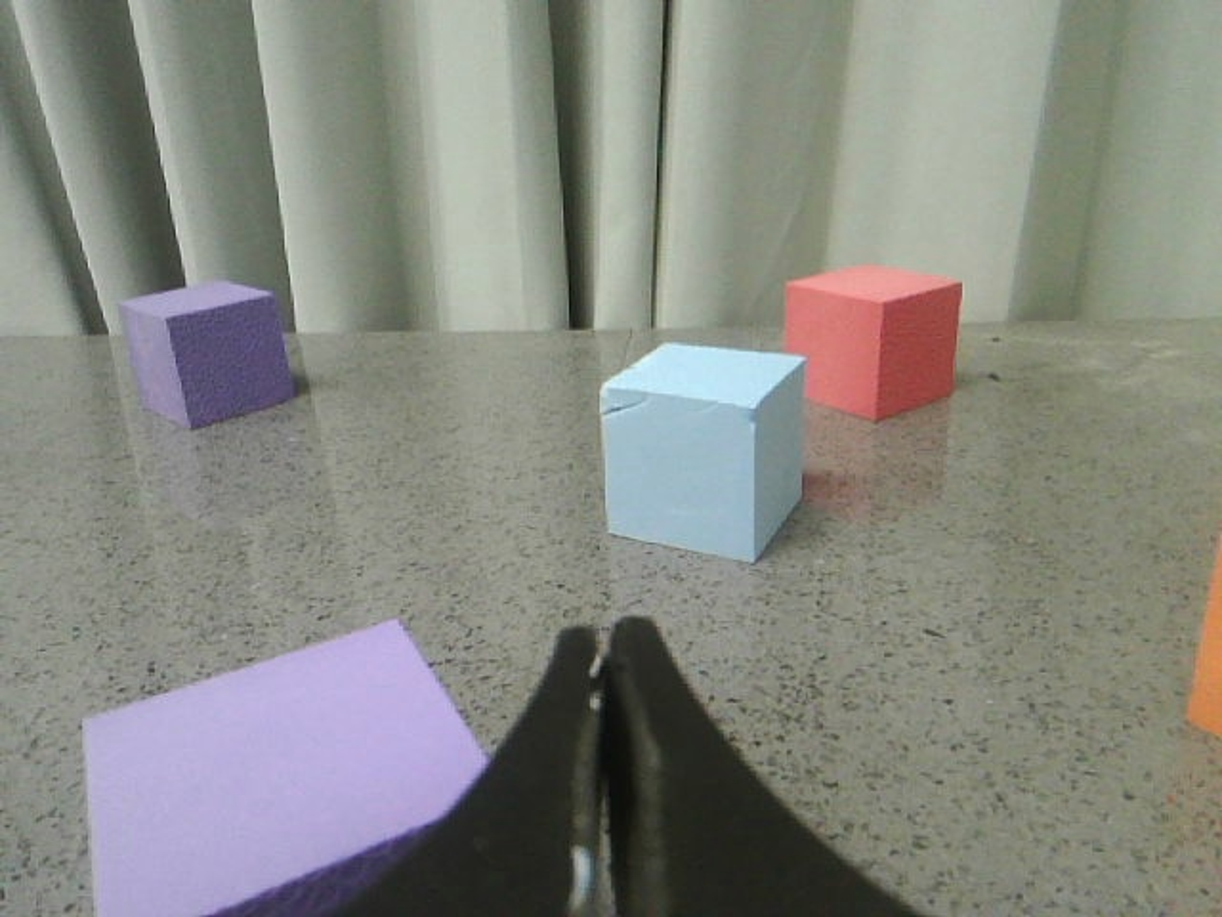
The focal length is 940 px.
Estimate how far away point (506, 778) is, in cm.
8.0
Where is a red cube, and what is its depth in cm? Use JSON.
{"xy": [873, 339], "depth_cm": 44.7}
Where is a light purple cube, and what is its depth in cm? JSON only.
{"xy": [270, 767], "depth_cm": 16.2}
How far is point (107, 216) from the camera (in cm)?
66.3
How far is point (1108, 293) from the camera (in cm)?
62.4
